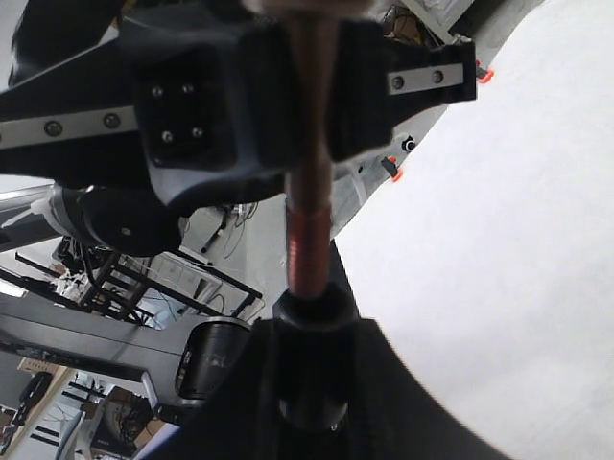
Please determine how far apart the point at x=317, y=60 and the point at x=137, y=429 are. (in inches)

Roughly 112.7 in.

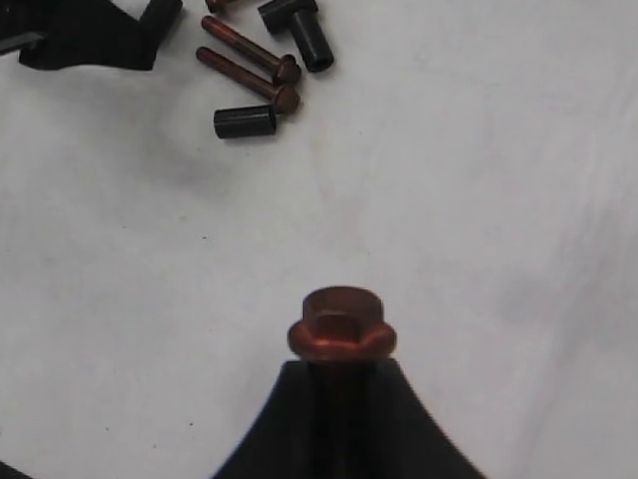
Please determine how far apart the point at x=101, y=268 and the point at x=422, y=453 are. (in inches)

Roughly 12.2 in.

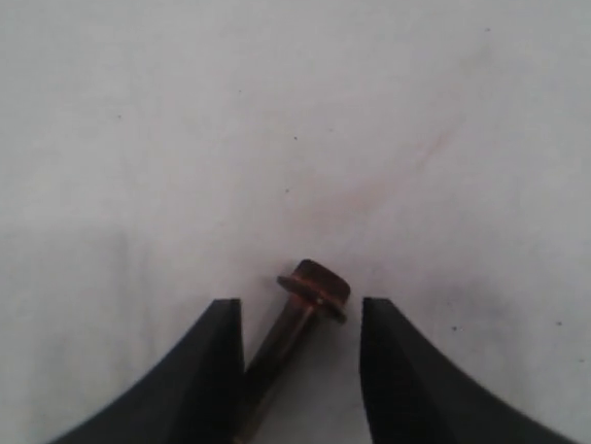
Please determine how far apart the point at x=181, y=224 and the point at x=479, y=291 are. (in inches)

Roughly 3.2 in.

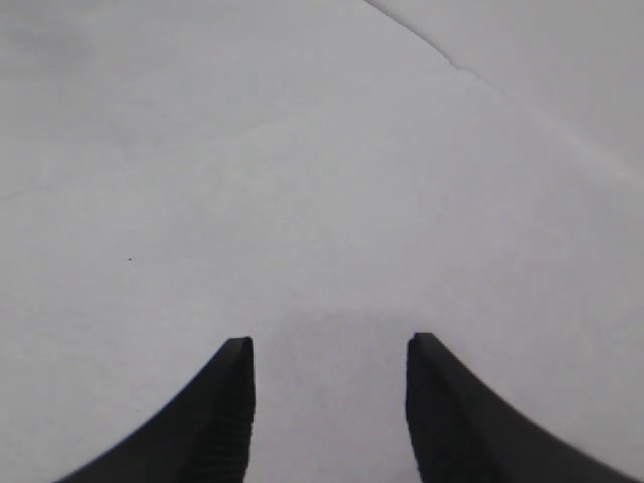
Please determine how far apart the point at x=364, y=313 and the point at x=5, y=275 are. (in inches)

Roughly 6.8 in.

